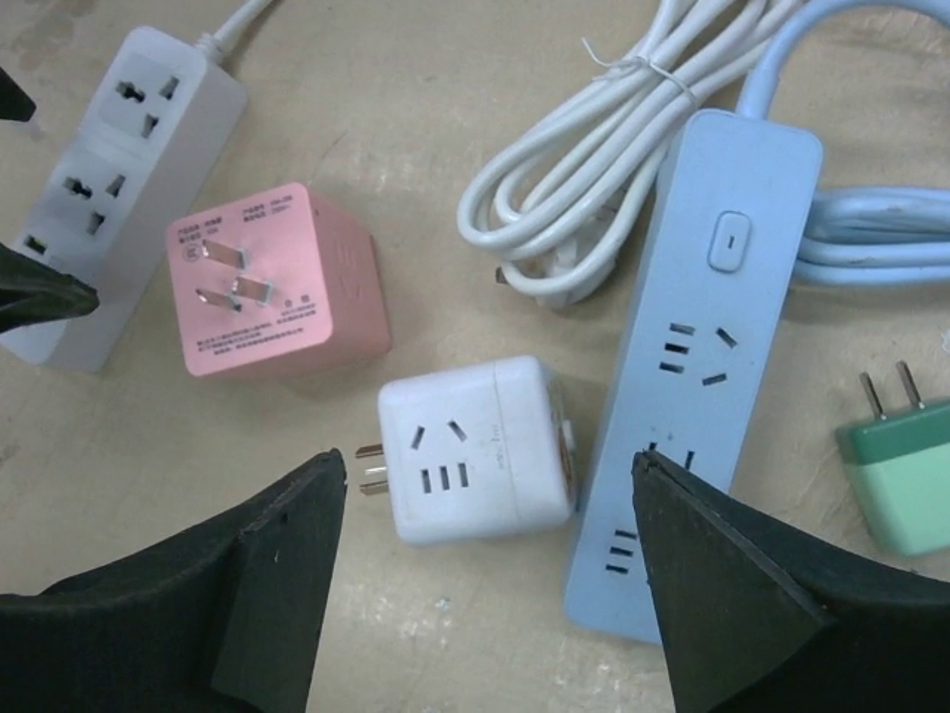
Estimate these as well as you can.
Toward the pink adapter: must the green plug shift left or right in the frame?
left
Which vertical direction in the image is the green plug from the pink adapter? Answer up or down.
down
